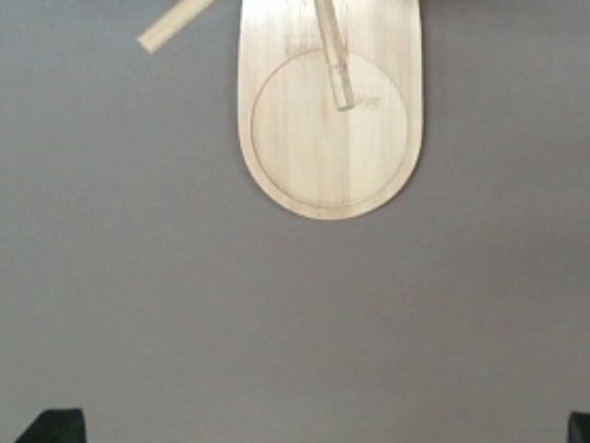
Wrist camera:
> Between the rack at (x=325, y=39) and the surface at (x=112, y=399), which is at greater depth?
the surface at (x=112, y=399)
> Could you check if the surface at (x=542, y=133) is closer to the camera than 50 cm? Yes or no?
no
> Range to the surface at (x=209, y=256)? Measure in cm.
65.2 cm
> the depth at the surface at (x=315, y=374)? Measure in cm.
66.2 cm
